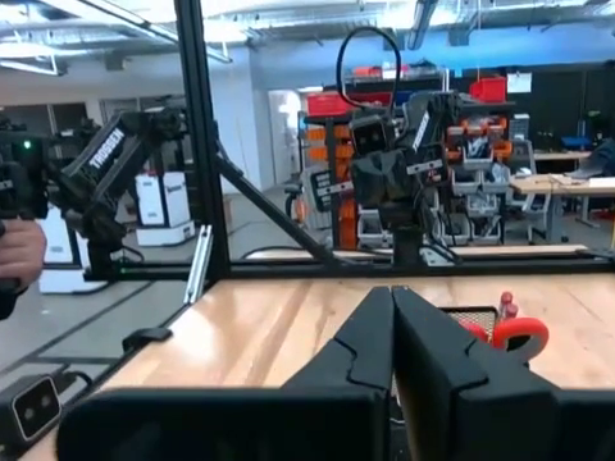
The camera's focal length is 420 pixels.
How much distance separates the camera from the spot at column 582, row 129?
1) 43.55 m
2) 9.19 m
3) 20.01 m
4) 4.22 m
4)

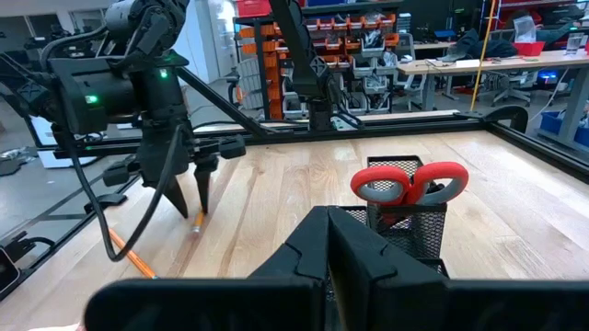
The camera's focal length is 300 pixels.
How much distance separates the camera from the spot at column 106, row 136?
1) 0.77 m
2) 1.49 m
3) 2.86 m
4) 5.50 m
1)

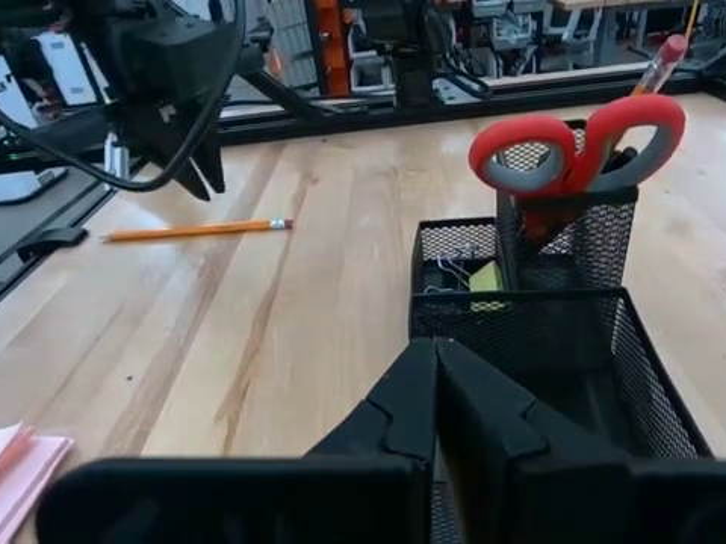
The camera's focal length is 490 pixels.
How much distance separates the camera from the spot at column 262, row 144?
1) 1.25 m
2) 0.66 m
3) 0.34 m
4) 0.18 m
2)

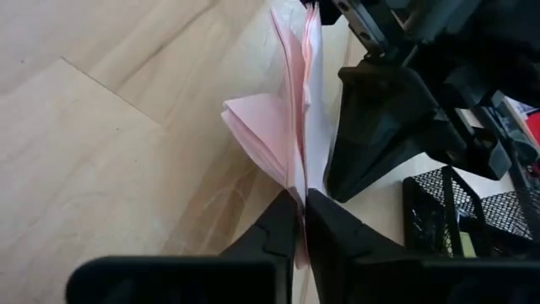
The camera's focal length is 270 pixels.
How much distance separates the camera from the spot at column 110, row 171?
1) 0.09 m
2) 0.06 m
1)

